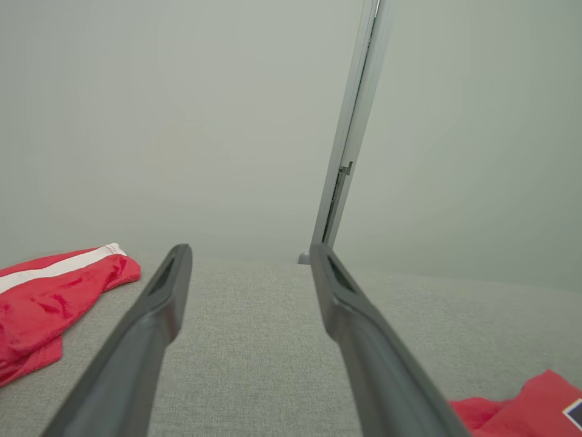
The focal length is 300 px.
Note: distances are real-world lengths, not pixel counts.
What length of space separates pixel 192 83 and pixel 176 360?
1.931ft

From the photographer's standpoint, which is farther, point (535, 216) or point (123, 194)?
point (535, 216)

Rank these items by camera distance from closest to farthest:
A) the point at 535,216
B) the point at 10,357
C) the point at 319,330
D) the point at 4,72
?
1. the point at 10,357
2. the point at 319,330
3. the point at 4,72
4. the point at 535,216

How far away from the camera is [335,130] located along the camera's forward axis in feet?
2.401

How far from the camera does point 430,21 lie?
2.236 ft

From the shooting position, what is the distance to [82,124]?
0.623 m

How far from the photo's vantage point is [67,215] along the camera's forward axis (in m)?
0.682

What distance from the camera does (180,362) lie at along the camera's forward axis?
0.805 ft

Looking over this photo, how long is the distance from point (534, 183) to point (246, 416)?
0.981m

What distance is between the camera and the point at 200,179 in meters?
0.714

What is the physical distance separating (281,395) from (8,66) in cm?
82.0

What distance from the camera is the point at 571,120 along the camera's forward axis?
81.7 centimetres

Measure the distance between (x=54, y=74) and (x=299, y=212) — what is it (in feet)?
2.089

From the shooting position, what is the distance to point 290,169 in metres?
0.744

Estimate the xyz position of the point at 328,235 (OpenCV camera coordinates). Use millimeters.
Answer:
(102, 47, 829)

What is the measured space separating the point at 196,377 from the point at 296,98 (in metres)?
0.617

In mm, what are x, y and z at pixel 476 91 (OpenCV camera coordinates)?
(435, -298, 751)

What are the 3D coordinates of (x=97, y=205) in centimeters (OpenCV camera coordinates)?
(-48.0, -3.4, 68.8)

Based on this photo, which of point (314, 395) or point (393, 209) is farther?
point (393, 209)

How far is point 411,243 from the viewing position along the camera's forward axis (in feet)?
2.856

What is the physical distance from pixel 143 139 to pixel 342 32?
0.500m

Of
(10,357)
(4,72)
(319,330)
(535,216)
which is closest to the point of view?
(10,357)

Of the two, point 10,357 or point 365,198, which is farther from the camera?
point 365,198
